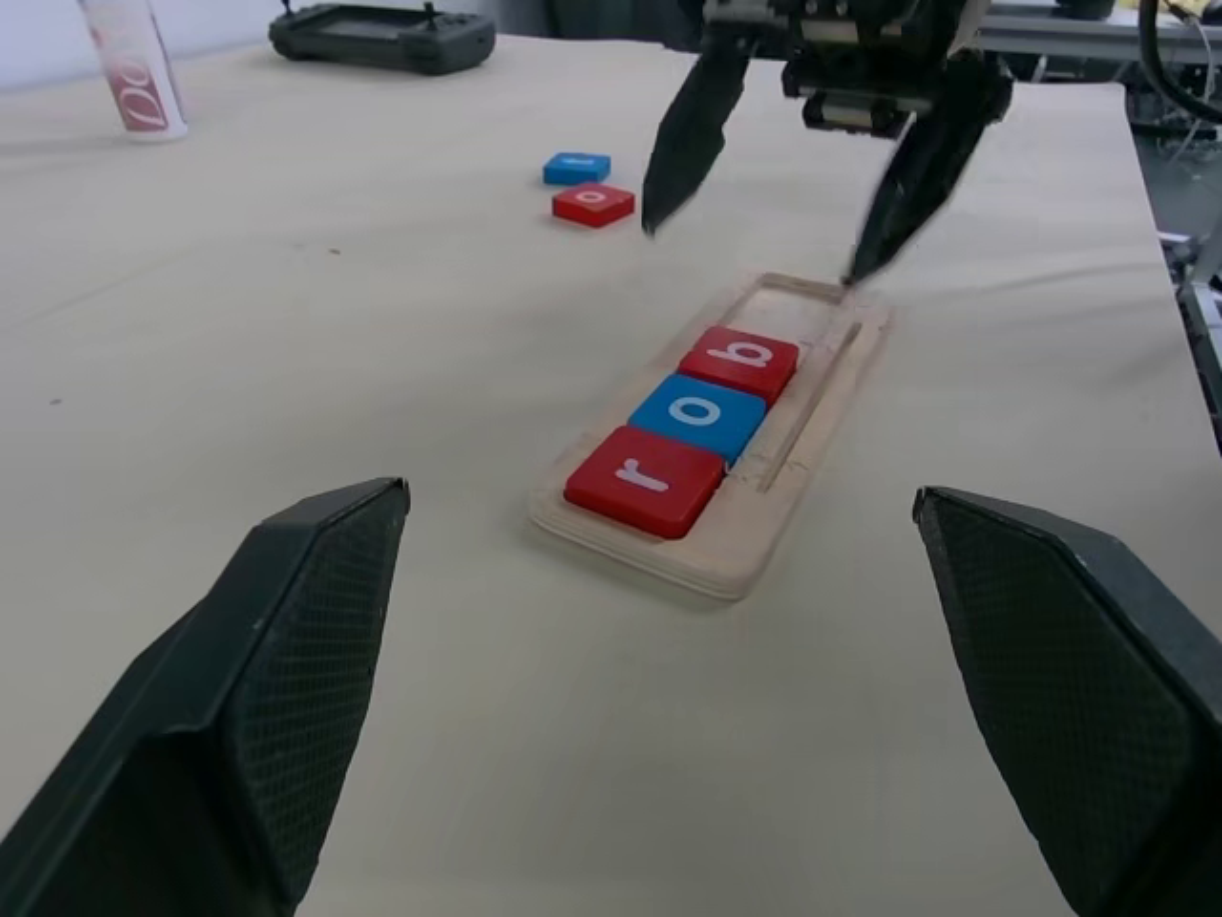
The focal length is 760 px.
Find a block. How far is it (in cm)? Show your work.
Position in the image: (652, 482)
Opposite edges: (588, 458), (706, 502)
Size in the image = √((706 - 588)² + (502 - 458)²) = 126 px
Actual size ≈ 3.4 cm
Depth = focal length × actual size / size in the image = 760 × 3.4 / 126 = 20.5 cm
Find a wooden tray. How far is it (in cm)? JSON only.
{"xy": [837, 329], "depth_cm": 27.7}
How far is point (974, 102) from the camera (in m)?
0.214
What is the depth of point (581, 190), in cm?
38.3
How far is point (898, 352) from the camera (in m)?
0.272
